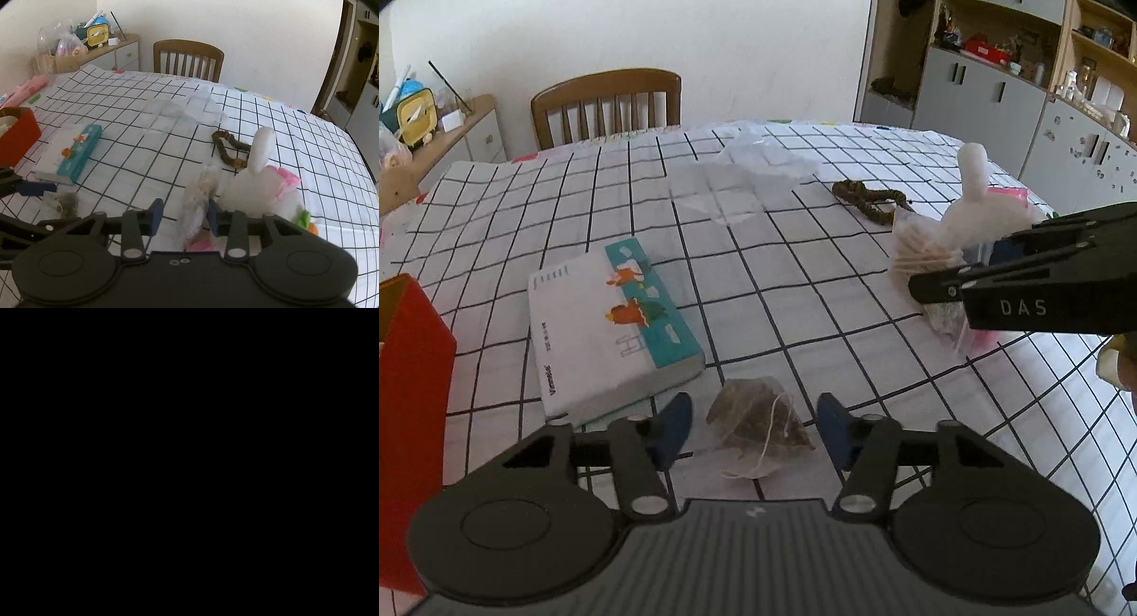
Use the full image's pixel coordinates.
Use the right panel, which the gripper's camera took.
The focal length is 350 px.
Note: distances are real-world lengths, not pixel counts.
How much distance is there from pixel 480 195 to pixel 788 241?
380 mm

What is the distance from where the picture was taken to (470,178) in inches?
12.96

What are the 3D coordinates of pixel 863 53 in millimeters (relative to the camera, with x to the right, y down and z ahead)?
(415, -1004, 1042)

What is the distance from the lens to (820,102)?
1161 millimetres

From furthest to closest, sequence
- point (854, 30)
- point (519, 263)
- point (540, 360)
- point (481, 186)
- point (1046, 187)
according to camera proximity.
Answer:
1. point (1046, 187)
2. point (854, 30)
3. point (481, 186)
4. point (519, 263)
5. point (540, 360)

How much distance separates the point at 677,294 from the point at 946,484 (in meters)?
0.196

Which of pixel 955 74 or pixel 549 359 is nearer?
pixel 549 359

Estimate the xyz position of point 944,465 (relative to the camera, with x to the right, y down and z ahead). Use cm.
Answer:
(4.4, 3.5, 6.8)

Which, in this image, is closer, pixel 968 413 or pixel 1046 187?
pixel 968 413

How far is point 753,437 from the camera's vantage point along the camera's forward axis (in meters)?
0.154

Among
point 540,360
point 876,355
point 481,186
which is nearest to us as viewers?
point 540,360

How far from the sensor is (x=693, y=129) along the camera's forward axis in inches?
17.65

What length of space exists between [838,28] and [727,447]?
1.381 metres

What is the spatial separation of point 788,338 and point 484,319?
0.707 ft

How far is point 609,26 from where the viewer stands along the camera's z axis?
716 millimetres

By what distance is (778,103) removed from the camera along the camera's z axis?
1.114m

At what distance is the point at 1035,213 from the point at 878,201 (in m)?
0.180

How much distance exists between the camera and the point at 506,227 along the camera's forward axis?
280 mm

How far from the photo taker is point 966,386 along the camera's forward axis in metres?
0.189

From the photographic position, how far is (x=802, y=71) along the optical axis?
3.423 feet

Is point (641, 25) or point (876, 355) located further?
point (641, 25)

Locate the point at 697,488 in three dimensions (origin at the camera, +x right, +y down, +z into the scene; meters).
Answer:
(-0.026, 0.078, 0.146)

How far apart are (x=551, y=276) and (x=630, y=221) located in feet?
0.334
